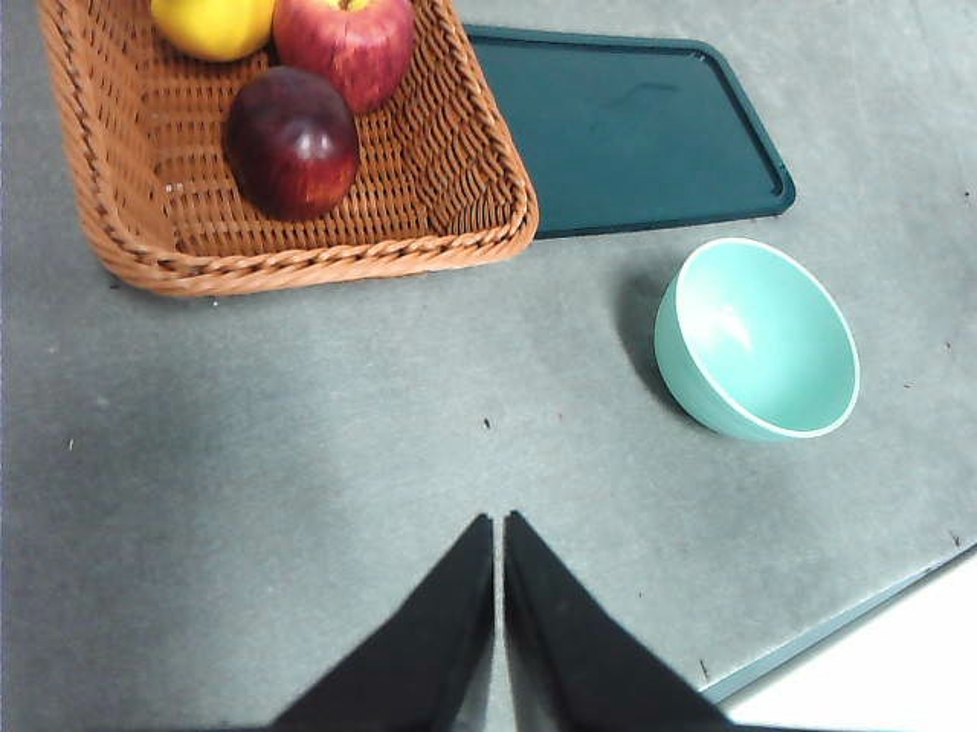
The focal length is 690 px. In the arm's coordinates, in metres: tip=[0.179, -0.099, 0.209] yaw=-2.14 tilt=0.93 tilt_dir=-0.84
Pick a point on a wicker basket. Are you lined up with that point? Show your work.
Wicker basket: at (443, 197)
Going straight down, the gripper lands at: (342, 670)
Gap right in the picture: about 0.024 m
Gap up in the picture: about 0.231 m
Picture right, in the arm's axes = (cos(yaw), sin(yaw)) = (cos(-2.14), sin(-2.14)) = (-0.539, -0.842)
Picture up, in the arm's axes = (-sin(yaw), cos(yaw)) = (0.842, -0.539)
Move = gap right * picture right + gap up * picture up = 0.024 * (-0.539, -0.842) + 0.231 * (0.842, -0.539) = (0.182, -0.145) m
Goal = tip + move = (0.179, -0.099) + (0.182, -0.145) = (0.361, -0.244) m
Length of the move = sqrt(0.182^2 + (-0.145)^2) = 0.233 m
Lined up (within 0.02 m)? 0.233 >= 0.02, so no
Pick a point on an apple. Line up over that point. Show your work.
Apple: at (354, 41)
Going straight down, the gripper lands at: (342, 670)
Gap right in the picture: about -0.035 m
Gap up in the picture: about 0.264 m
Picture right, in the arm's axes = (cos(yaw), sin(yaw)) = (cos(-2.14), sin(-2.14)) = (-0.539, -0.842)
Picture up, in the arm's axes = (-sin(yaw), cos(yaw)) = (0.842, -0.539)
Move = gap right * picture right + gap up * picture up = -0.035 * (-0.539, -0.842) + 0.264 * (0.842, -0.539) = (0.241, -0.113) m
Goal = tip + move = (0.179, -0.099) + (0.241, -0.113) = (0.420, -0.212) m
Length of the move = sqrt(0.241^2 + (-0.113)^2) = 0.266 m
Already lined up (within 0.02 m)? 0.266 >= 0.02, so no
